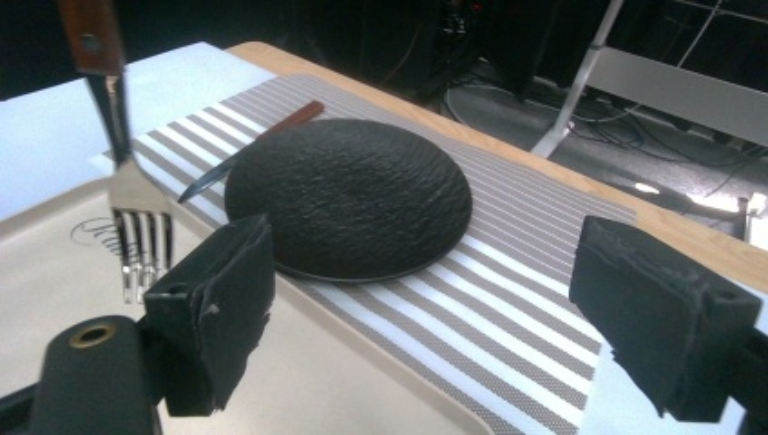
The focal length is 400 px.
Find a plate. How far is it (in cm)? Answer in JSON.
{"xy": [350, 194], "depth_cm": 35.1}
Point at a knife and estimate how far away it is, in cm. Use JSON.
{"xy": [214, 176], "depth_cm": 36.2}
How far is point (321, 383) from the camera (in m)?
0.236
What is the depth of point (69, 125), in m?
0.401
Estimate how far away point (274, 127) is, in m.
0.414
